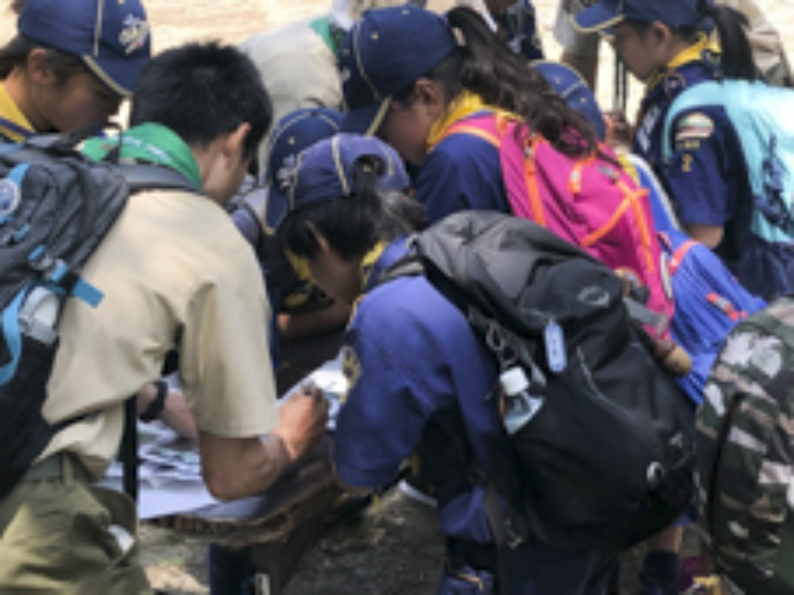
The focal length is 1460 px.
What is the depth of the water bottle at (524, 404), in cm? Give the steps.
Endpoints: (509, 366), (516, 434)
Physical span: about 10.8 cm
Apparent span = sqrt((516 - 509)^2 + (434 - 366)^2) = 68 px
Distance = focal length * physical span / apparent span = 1460 * 10.8 / 68 = 231.9 cm
